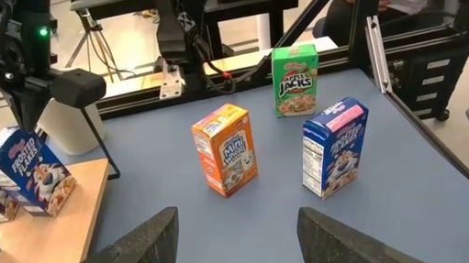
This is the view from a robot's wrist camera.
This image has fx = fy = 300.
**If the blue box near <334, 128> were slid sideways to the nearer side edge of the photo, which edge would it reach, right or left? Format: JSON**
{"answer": "right"}

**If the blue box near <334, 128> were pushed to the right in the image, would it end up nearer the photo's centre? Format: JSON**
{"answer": "no"}

